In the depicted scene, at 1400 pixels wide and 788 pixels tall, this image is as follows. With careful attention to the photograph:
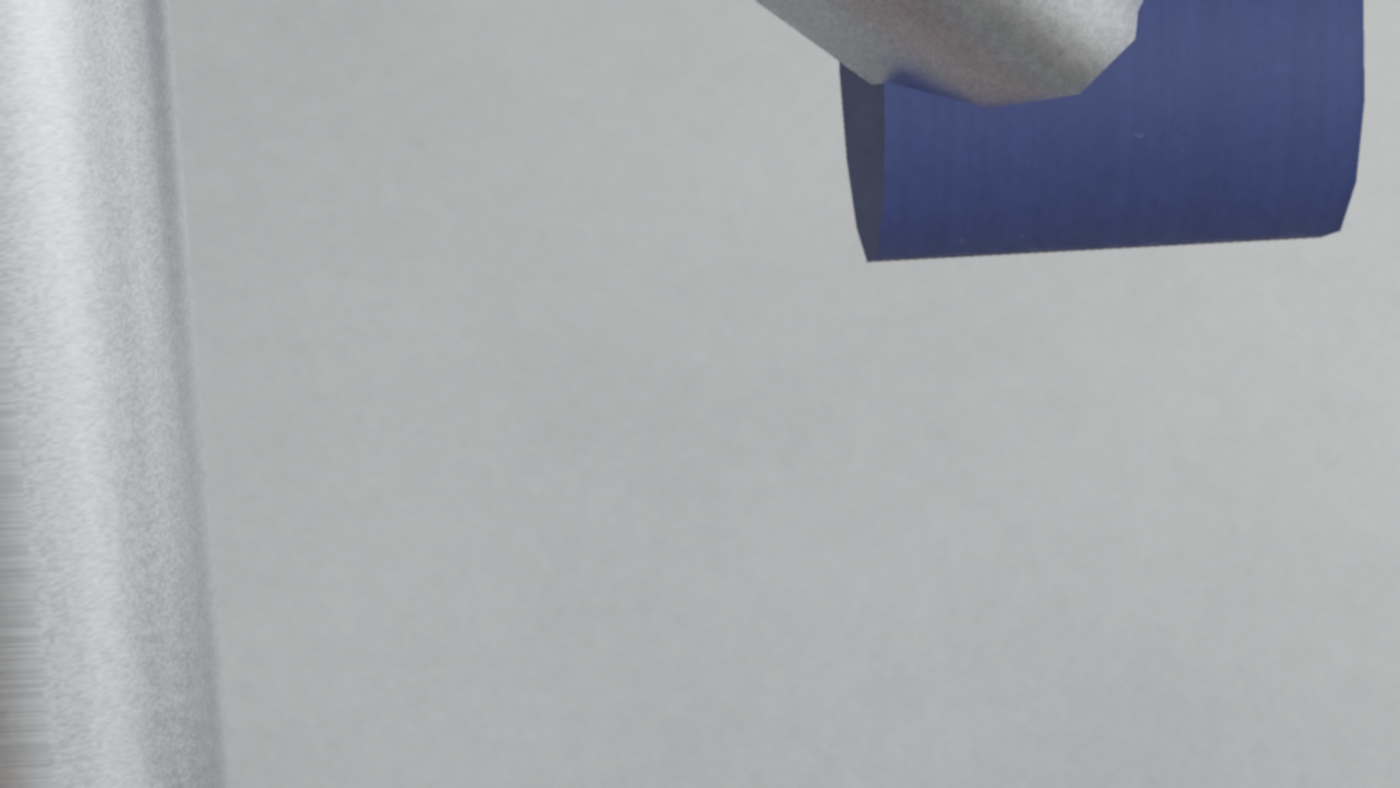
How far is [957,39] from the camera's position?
1.816ft

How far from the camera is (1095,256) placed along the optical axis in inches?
34.03

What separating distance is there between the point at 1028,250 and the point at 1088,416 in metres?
0.246

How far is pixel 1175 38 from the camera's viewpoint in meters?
0.568

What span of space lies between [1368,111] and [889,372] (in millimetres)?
126

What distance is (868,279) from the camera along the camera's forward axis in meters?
0.860

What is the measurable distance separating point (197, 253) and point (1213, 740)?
0.229 m

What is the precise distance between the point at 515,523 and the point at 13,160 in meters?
0.371

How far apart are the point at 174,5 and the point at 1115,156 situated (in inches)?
14.92

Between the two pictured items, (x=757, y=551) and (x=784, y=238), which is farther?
(x=784, y=238)

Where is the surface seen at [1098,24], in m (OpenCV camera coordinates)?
(0.052, -0.049, 0.562)

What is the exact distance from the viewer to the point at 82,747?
481mm

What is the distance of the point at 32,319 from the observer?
1.506 ft

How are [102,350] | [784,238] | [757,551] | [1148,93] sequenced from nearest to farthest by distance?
[102,350], [1148,93], [757,551], [784,238]

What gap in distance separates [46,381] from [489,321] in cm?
39.0

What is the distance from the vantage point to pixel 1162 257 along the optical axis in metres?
0.864

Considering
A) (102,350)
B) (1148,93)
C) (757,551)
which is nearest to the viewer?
(102,350)

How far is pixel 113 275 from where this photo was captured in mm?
463

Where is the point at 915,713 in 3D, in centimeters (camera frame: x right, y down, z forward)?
(4.0, 5.9, 78.8)

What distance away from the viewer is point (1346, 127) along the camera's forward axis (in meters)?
0.574

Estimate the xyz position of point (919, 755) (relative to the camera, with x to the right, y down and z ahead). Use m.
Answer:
(0.040, 0.066, 0.782)

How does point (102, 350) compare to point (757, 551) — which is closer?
point (102, 350)
